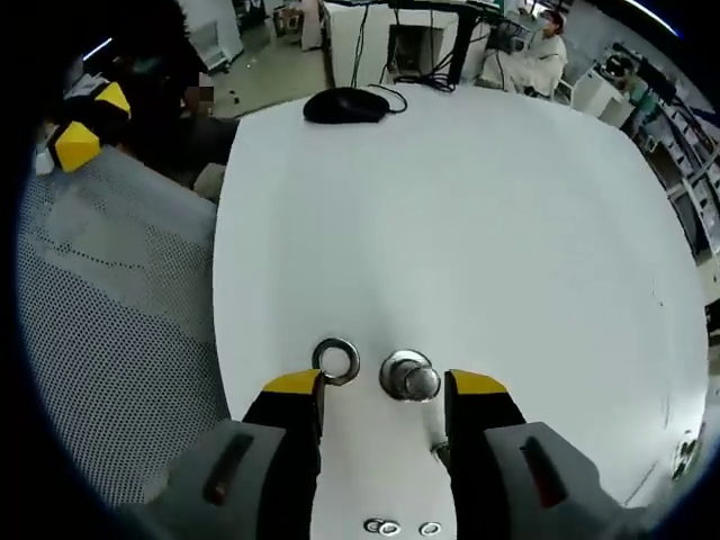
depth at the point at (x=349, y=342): 17.1 cm
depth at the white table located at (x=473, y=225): 20.9 cm
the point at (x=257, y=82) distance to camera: 187.8 cm
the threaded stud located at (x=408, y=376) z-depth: 10.3 cm
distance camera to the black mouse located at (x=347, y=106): 24.4 cm
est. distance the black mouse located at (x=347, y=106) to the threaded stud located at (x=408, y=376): 29.4 cm
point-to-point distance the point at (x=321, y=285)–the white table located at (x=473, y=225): 14.8 cm
